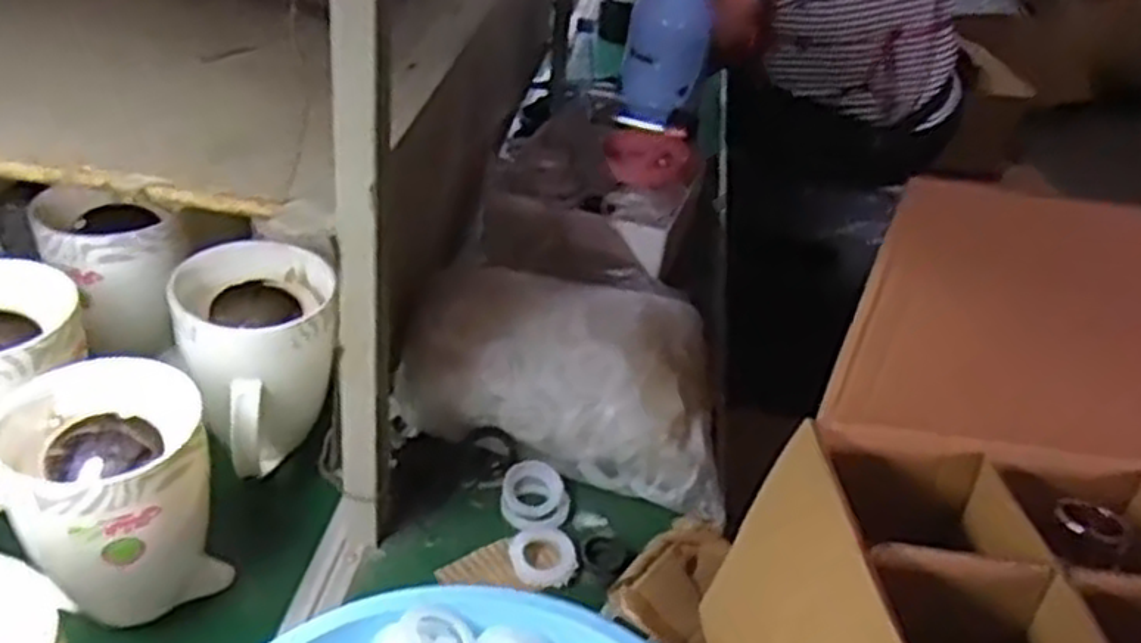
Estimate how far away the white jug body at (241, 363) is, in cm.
96.3
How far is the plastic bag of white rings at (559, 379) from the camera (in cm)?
106.2
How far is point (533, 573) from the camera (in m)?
0.920
